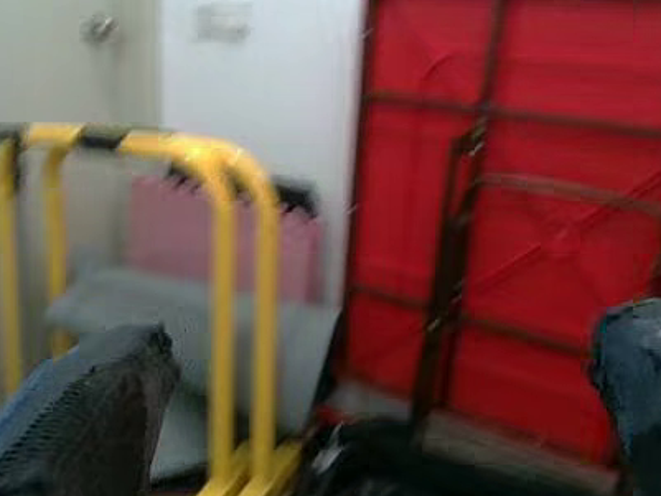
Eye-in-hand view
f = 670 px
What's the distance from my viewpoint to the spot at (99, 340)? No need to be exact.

9 cm

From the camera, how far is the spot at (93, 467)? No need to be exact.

8 cm

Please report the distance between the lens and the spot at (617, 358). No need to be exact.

9 cm

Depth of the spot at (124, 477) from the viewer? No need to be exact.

9 cm

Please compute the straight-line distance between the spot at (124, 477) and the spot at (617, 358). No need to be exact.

7 cm

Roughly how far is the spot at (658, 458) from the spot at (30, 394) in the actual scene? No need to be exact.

8 cm

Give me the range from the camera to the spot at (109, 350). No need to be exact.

9 cm

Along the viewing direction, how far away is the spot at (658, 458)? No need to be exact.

8 cm

